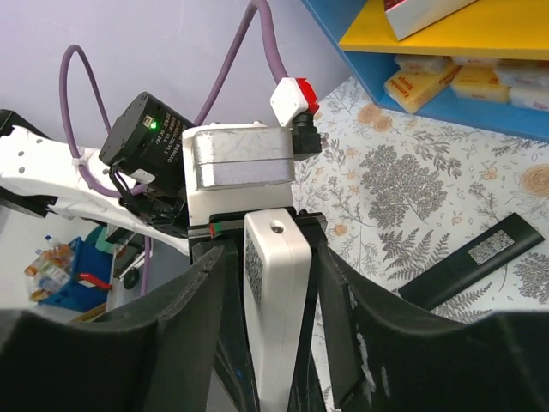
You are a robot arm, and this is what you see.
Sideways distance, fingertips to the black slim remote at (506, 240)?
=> 240 mm to the right
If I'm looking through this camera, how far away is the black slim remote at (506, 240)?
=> About 344 mm
